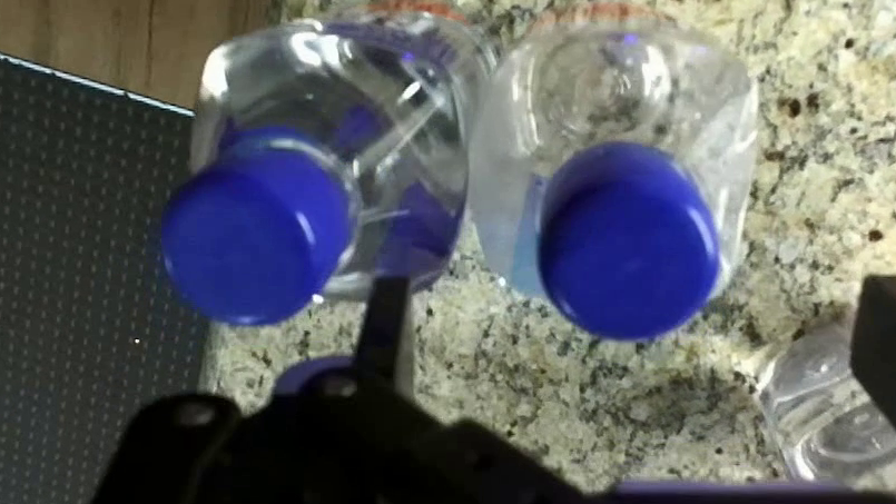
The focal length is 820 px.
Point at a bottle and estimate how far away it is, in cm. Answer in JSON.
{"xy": [612, 145], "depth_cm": 14.7}
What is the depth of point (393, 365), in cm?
12.6
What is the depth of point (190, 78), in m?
1.222
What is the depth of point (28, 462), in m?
1.485
